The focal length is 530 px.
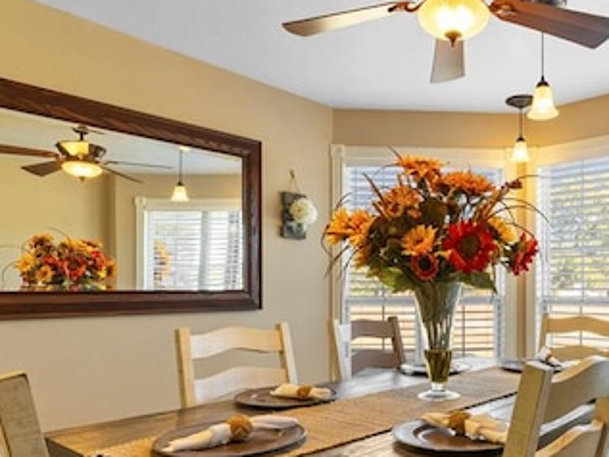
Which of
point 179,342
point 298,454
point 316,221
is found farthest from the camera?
point 316,221

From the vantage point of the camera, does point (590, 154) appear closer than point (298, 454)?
No

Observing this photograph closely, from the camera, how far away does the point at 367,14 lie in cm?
187

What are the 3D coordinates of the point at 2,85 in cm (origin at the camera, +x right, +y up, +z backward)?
(-124, 59, -275)

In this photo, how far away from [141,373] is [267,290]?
2.98ft

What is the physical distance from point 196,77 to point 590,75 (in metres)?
2.32

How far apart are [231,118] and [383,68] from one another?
0.96 metres

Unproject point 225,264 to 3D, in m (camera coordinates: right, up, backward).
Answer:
(-0.44, -0.23, -3.38)

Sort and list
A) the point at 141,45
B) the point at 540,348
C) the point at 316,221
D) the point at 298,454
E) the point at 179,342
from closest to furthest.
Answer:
1. the point at 298,454
2. the point at 179,342
3. the point at 540,348
4. the point at 141,45
5. the point at 316,221

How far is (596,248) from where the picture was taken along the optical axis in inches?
129

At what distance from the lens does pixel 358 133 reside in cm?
396

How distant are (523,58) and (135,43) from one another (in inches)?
80.7

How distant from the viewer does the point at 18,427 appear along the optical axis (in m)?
0.84

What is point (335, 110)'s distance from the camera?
4.01 metres

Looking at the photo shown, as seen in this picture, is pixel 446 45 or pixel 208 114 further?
pixel 208 114

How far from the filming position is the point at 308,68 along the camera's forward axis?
11.0ft

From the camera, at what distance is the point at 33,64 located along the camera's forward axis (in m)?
2.86

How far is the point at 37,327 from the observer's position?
9.03 feet

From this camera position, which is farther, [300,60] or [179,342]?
[300,60]

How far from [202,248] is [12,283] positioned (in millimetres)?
930

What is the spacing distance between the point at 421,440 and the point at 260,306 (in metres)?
2.36

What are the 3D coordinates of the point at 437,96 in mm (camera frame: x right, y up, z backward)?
(911, 881, -3597)

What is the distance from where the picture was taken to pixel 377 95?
12.0ft
